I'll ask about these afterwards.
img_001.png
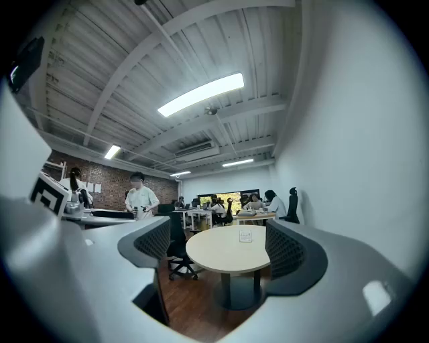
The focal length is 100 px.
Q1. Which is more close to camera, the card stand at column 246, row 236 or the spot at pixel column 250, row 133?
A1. Pretty sure it's the card stand at column 246, row 236.

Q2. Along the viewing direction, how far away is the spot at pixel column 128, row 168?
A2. The spot at pixel column 128, row 168 sits about 343 centimeters away.

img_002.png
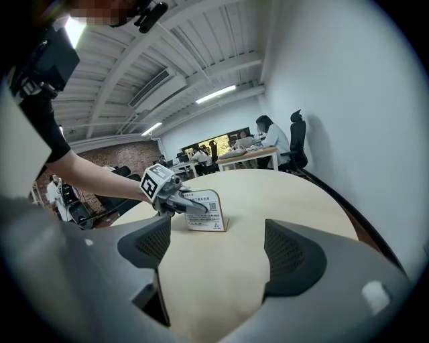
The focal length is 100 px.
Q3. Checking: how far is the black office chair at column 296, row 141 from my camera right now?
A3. I'd estimate 128 centimeters.

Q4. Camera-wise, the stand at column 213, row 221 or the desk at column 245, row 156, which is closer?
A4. The closer one is the stand.

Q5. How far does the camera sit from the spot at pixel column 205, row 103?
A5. Looks like 329 centimeters.

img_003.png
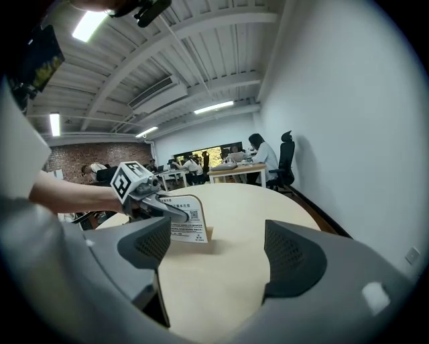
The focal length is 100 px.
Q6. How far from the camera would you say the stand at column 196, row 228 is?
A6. That's 18 centimeters.

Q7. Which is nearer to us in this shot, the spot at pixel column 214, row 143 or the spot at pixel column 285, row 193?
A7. Should be the spot at pixel column 285, row 193.

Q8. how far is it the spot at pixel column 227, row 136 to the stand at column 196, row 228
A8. That's roughly 421 centimeters.

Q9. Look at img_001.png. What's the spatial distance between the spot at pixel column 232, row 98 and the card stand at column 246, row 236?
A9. Estimated: 216 centimeters.

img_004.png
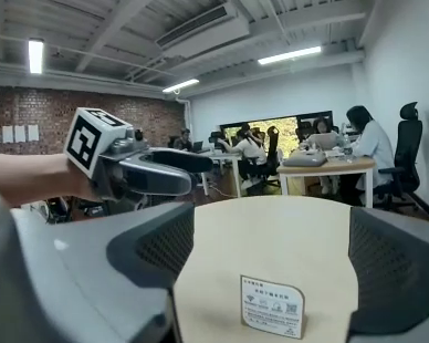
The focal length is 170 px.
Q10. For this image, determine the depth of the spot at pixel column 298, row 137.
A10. Roughly 389 centimeters.

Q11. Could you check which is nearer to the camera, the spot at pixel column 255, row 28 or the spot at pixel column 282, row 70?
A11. The spot at pixel column 255, row 28 is closer.

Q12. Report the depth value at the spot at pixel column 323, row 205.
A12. Approximately 62 centimeters.

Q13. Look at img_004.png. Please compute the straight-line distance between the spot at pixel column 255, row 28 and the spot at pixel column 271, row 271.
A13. roughly 300 centimeters

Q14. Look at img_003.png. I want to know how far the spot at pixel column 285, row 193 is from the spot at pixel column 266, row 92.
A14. About 249 centimeters, straight-line.

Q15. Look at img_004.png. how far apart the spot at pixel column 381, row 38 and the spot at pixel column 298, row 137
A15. Best guess: 301 centimeters.

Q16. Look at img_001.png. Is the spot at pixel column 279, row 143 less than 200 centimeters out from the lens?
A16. no

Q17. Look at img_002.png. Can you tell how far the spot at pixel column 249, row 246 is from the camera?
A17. That's 18 centimeters.

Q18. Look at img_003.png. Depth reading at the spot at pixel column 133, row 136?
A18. The camera is 344 centimeters from the spot at pixel column 133, row 136.

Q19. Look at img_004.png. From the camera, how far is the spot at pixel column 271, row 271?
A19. The spot at pixel column 271, row 271 sits about 41 centimeters away.

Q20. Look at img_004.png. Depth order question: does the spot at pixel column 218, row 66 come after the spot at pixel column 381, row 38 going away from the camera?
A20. yes

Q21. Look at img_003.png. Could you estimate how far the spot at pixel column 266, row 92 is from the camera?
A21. 207 centimeters from the camera.

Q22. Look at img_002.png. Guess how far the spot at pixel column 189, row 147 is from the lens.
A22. Close to 469 centimeters.

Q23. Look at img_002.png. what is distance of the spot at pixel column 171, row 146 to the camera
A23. Around 490 centimeters.

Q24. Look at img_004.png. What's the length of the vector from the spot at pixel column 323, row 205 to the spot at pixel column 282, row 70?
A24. It's about 346 centimeters.

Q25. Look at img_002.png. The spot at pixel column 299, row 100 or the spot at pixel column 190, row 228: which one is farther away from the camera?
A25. The spot at pixel column 299, row 100 is further.

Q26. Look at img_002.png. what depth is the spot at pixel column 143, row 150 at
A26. It's 418 centimeters away.

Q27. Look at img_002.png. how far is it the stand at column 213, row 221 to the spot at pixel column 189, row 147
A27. Best guess: 478 centimeters.

